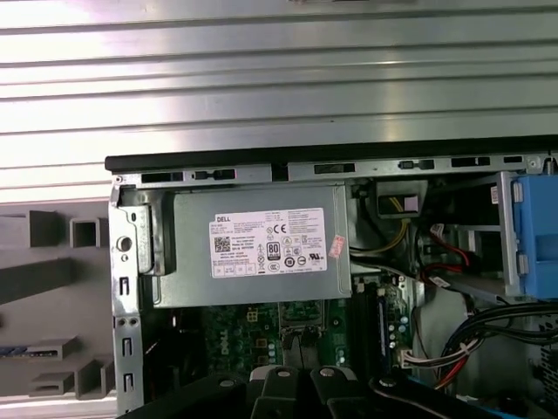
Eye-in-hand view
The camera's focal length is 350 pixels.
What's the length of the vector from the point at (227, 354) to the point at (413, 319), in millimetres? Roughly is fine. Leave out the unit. 208
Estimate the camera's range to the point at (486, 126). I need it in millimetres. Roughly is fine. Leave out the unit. 403
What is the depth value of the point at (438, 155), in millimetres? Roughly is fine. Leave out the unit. 227
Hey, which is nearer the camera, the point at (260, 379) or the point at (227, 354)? point at (260, 379)
